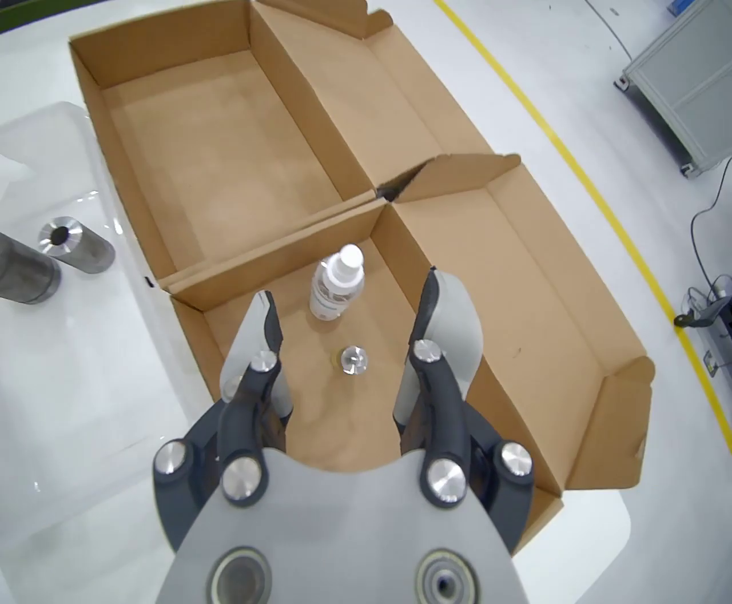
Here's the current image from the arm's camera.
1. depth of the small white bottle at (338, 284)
19.2 cm.
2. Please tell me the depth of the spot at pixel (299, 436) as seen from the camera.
26.3 cm.
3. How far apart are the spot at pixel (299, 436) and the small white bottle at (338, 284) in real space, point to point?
16.7 cm.
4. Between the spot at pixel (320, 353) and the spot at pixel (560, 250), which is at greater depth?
The spot at pixel (560, 250).
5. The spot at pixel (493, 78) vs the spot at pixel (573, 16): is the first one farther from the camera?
Nope.
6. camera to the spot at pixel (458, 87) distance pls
137.5 cm.
